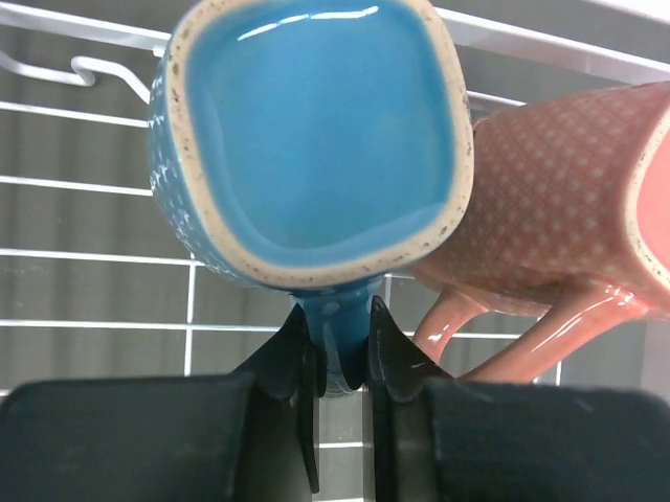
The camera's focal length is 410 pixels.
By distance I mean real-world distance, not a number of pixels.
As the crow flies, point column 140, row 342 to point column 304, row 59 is 17.6 cm.
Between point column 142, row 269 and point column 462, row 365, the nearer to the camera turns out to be point column 142, row 269.
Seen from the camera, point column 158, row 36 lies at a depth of 15.2 cm.
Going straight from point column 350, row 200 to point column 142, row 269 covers 15.7 cm.
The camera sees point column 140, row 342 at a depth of 20.1 cm.
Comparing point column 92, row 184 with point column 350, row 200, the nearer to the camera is point column 350, row 200.
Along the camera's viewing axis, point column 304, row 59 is 7.5 cm out.
